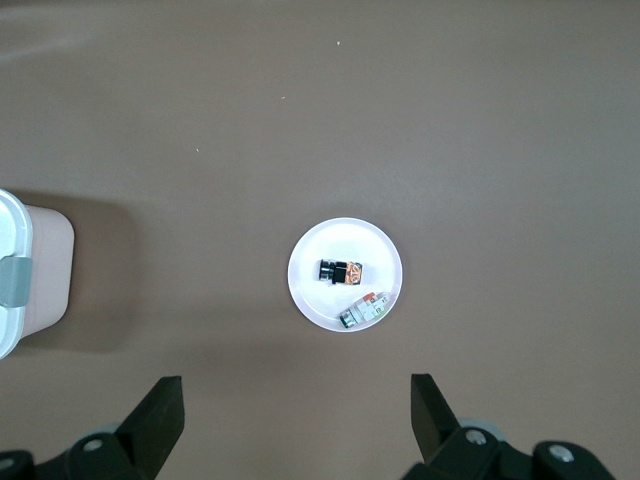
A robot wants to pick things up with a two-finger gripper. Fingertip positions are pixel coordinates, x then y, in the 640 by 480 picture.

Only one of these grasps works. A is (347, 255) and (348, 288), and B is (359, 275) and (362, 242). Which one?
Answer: A

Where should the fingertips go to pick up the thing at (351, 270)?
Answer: [[339, 288], [341, 255]]

